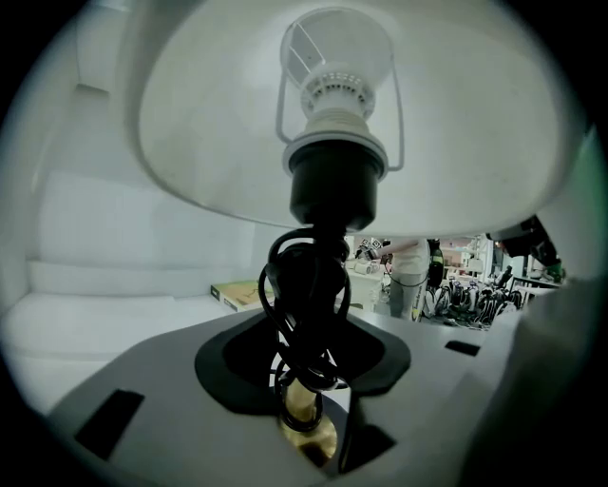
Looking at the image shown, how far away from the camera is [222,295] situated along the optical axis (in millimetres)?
349

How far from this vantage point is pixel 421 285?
2.877 feet

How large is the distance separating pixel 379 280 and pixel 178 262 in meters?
1.046

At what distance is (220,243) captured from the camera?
0.430m

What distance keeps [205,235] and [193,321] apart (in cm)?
24.8

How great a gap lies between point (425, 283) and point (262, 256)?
1162 mm

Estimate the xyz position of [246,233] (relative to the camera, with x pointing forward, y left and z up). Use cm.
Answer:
(51.1, 21.5, 3.1)

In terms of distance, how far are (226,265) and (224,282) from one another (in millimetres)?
58

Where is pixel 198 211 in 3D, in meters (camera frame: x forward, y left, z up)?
(0.359, 0.310, 0.088)

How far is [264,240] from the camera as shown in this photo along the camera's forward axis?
50.3cm

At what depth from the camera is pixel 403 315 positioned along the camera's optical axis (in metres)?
0.916

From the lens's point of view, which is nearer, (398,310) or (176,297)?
(176,297)

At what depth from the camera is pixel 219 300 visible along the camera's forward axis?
0.351 meters

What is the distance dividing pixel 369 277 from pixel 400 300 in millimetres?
391

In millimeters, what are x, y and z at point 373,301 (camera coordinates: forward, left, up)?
(922, -497, -424)

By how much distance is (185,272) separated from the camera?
0.328 m

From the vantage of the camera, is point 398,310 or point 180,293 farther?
point 398,310

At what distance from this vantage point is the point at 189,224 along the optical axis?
342mm

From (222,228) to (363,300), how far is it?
985 millimetres

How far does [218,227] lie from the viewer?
42.0 centimetres
